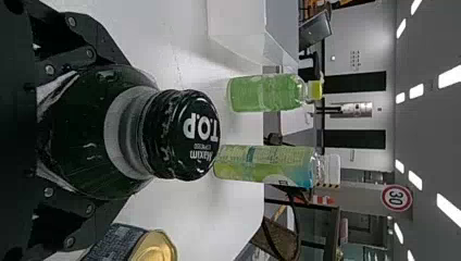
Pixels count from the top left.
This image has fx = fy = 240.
Q1. What size is the bottle at [264, 92] along its longest edge? (in millimetres)
A1. My estimate is 152 millimeters.

Q2. Can the hand, opened 90 millimeters, get around the bottle at [264, 92]? Yes or no?
A2. Yes.

Q3. How far back from the lens is the bottle at [264, 92]? (in millimetres)
A3. 384 millimeters or so.

